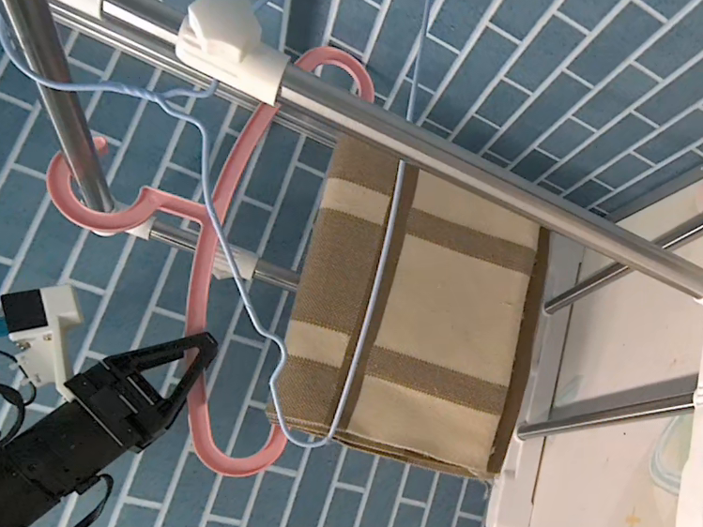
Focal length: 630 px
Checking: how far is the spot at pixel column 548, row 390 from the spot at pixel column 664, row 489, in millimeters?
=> 266 mm
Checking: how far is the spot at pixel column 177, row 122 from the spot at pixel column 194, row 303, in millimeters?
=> 308 mm
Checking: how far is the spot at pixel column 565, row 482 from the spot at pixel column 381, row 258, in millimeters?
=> 299 mm
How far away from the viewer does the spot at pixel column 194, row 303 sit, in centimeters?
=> 62.4 cm
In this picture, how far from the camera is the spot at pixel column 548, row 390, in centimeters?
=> 73.6 cm
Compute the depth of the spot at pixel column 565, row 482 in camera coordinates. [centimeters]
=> 64.8 cm
